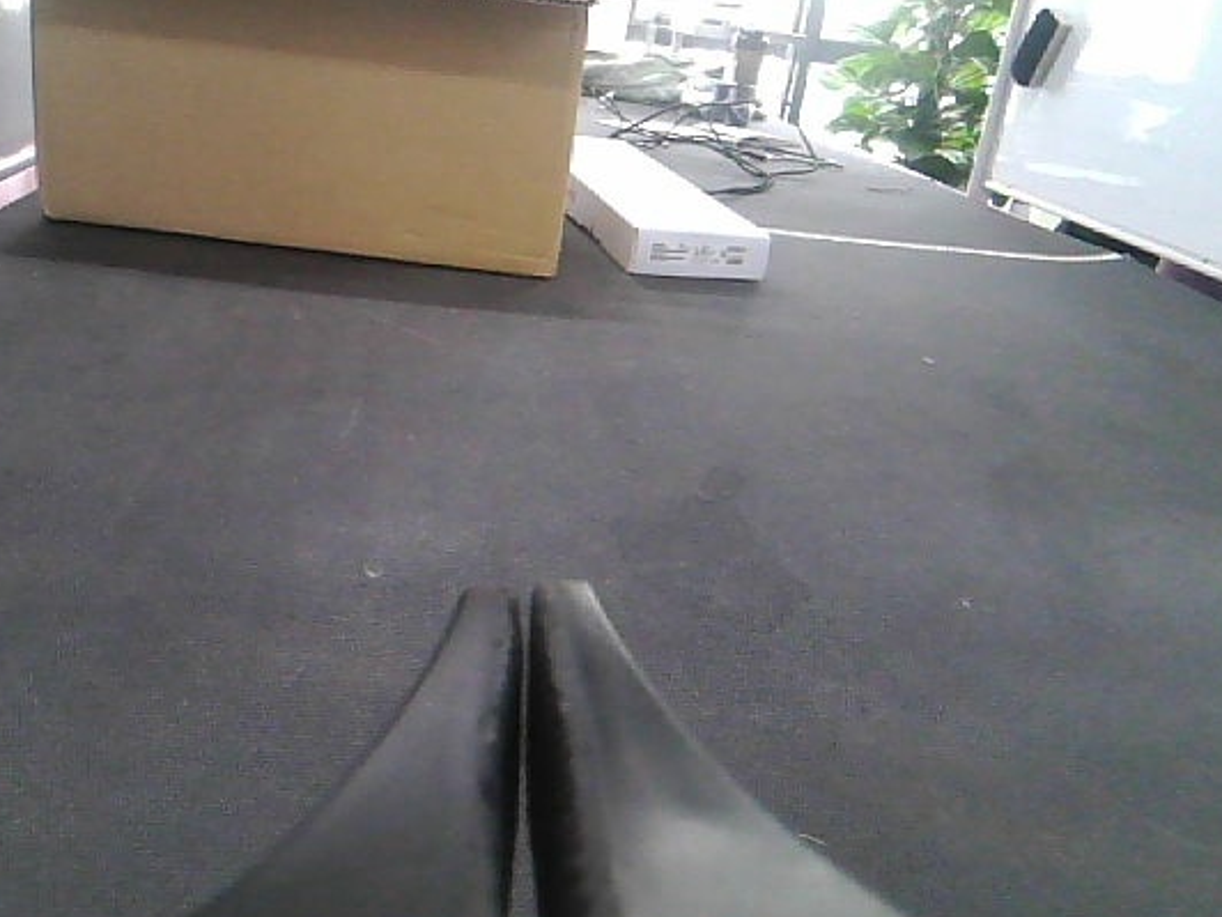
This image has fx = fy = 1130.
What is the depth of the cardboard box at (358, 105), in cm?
92.2
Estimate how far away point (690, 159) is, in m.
1.854
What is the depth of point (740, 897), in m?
0.065
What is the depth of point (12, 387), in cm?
64.1
